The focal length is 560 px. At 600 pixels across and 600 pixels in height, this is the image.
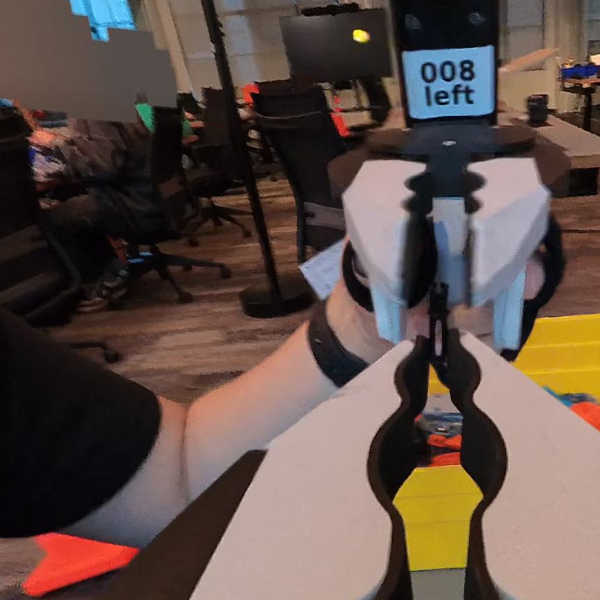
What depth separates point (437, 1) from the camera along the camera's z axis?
0.779ft

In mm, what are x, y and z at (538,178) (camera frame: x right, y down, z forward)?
(82, -41, 186)

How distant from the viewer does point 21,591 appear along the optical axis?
151.2 cm

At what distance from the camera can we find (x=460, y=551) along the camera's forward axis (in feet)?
1.151

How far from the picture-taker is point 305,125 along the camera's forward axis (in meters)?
1.894

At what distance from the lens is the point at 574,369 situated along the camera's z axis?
1.576ft

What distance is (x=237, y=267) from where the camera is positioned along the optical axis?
3.872m

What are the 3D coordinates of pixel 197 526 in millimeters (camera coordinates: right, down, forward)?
(-14, 33, 83)

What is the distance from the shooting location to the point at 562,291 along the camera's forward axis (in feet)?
8.452

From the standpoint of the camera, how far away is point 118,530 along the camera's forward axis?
0.423m

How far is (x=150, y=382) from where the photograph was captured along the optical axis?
98.45 inches
